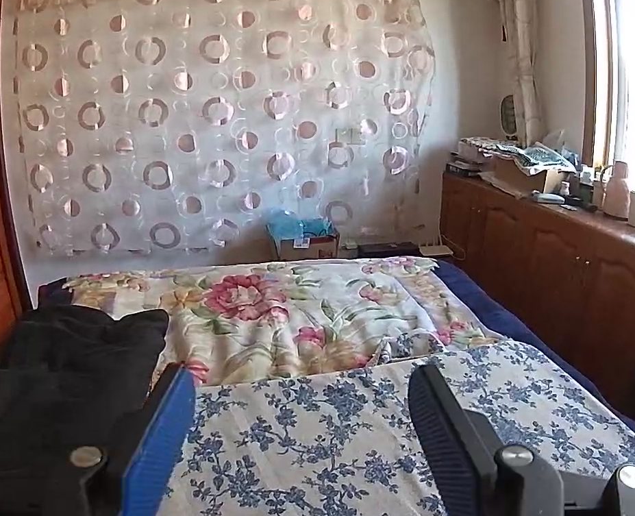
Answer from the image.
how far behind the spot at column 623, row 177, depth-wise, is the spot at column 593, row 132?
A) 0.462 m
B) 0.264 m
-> B
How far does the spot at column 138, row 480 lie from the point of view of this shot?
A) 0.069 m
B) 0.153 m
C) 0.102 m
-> A
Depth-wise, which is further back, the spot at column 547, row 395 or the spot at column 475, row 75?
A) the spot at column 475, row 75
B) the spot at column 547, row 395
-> A
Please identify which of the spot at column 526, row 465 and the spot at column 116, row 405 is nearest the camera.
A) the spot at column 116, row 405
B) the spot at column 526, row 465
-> B
